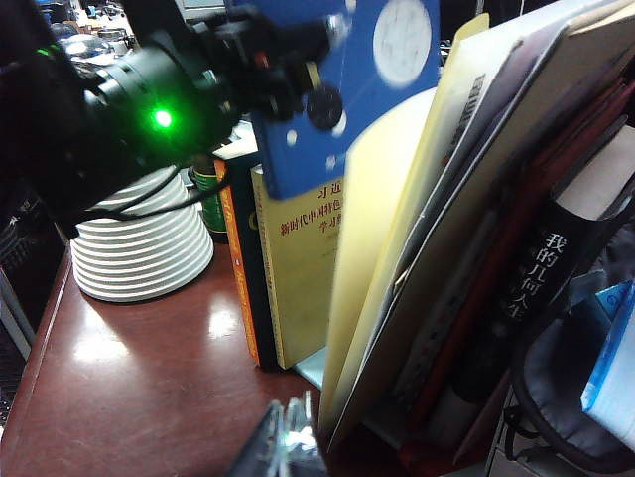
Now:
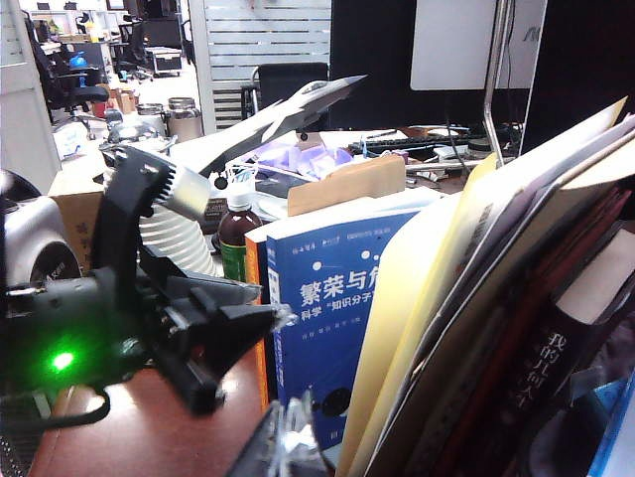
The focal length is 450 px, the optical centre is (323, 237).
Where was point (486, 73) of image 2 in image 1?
out of view
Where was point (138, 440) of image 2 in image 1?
[121, 376]
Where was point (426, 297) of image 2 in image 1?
[408, 197]
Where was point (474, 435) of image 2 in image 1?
[464, 350]
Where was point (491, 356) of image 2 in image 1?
[482, 265]
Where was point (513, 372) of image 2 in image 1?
[506, 280]
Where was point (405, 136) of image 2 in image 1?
hidden
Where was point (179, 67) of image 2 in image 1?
out of view
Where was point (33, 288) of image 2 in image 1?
moved
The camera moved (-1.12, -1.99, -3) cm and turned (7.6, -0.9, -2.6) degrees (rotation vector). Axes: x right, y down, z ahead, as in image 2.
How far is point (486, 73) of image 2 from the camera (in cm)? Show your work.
Same point in image 1: out of view, so can't triangulate
Depth by eye ≈ 99.2 cm
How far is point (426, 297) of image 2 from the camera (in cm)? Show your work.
Same point in image 1: (408, 197)
Lens distortion: small
With the camera's turn undone = (408, 197) rotated by (-7.6, 0.9, 2.6) degrees = (416, 261)
Disparity in y = 261 − 297 = -36 px
Pixels from centre = 261 − 237 = 24 px
Depth = (focal length × move down − pixels from centre × move ahead) ÷ disparity = (450 × (-1.99) − 24 × (-3)) ÷ (-36) = (-895.5 − (-72)) ÷ (-36) = -823.5 ÷ (-36) = 22.9 cm
